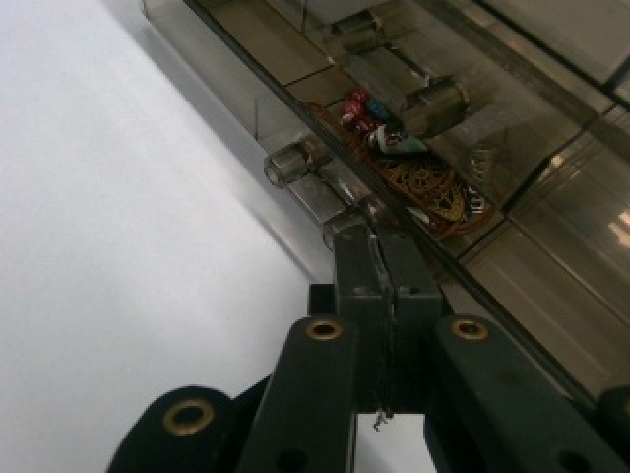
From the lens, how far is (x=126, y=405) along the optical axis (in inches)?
4.11

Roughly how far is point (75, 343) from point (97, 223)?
3.6 cm

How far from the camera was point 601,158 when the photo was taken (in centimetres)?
7.2

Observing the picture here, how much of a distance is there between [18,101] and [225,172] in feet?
0.249

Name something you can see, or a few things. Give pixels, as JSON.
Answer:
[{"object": "small clear drawer knob", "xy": [345, 221]}]

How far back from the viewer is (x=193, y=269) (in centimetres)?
12.3

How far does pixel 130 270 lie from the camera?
0.399 feet

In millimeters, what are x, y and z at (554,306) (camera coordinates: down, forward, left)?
(19, 112, -64)

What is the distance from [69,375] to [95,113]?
0.088 metres

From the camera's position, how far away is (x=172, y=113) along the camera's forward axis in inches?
5.96

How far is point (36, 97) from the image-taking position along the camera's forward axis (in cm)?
15.0

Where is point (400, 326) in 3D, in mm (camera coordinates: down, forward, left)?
(15, 71, -14)

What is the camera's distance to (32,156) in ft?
0.452

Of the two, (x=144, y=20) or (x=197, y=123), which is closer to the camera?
(x=197, y=123)

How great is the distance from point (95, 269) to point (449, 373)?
0.101m

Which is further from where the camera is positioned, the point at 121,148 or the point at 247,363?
the point at 121,148

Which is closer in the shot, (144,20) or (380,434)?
(380,434)

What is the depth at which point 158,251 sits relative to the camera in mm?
125
